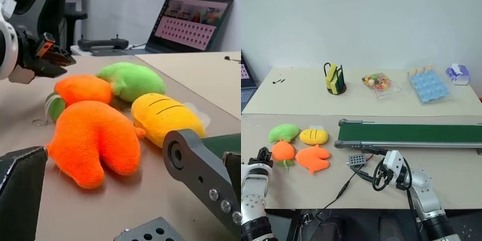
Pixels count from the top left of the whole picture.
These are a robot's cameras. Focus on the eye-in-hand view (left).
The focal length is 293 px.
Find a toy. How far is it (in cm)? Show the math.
Location: (83, 89)
Opposite edges: (46, 104), (108, 83)
Apparent size = sqrt((108 - 46)**2 + (104 - 83)**2) = 65 px
Actual size ~ 9.2 cm
Depth = focal length * actual size / apparent size = 293 * 9.2 / 65 = 41.5 cm
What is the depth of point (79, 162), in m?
0.267
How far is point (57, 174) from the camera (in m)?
0.284
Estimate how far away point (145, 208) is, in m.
0.255
